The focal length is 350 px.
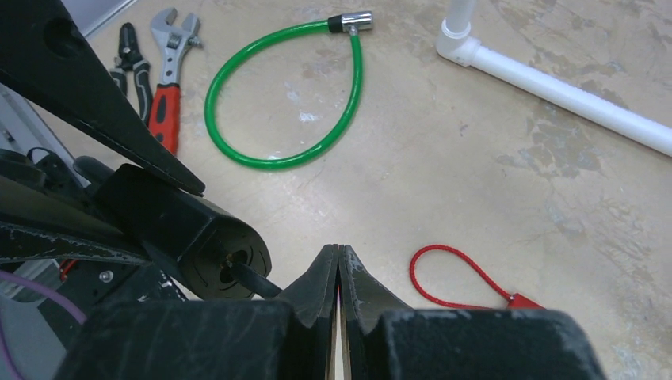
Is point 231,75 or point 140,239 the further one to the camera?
point 231,75

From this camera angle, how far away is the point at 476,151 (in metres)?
0.41

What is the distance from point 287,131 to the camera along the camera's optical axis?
0.43m

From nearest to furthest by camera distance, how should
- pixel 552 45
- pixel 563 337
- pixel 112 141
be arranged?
pixel 563 337, pixel 112 141, pixel 552 45

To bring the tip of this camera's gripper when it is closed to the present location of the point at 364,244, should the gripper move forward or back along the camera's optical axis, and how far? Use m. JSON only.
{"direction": "forward", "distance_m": 0.239}

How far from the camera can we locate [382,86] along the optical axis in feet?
1.43

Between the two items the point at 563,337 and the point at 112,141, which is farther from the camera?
the point at 112,141

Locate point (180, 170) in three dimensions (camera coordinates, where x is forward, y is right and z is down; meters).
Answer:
(0.124, -0.059, -0.009)

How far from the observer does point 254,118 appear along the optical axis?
43.8 centimetres

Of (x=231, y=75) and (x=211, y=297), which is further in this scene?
(x=231, y=75)

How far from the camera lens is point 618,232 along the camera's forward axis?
37.0 cm

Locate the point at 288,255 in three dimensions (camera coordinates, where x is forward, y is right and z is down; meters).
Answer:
(0.390, -0.061, 0.069)

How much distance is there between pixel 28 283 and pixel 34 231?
0.41m

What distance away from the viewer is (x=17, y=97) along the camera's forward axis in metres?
0.47

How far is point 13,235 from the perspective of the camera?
3.29 inches

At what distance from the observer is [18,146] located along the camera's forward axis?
450 mm

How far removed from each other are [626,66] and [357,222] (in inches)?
15.12

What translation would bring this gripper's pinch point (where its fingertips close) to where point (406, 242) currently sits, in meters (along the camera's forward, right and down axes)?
(0.236, 0.073, 0.027)

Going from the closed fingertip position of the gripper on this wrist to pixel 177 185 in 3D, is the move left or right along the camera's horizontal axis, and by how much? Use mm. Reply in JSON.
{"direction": "left", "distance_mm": 59}

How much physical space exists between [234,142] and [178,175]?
322mm

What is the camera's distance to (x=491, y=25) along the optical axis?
1.472ft

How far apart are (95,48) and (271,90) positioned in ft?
0.90

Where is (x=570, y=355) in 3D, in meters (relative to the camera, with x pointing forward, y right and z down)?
(0.031, 0.021, 0.014)

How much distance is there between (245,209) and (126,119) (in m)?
0.32

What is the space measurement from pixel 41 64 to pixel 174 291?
1.199 ft

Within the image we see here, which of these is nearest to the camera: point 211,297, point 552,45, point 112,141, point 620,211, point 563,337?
point 563,337

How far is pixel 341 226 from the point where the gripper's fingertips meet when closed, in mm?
246
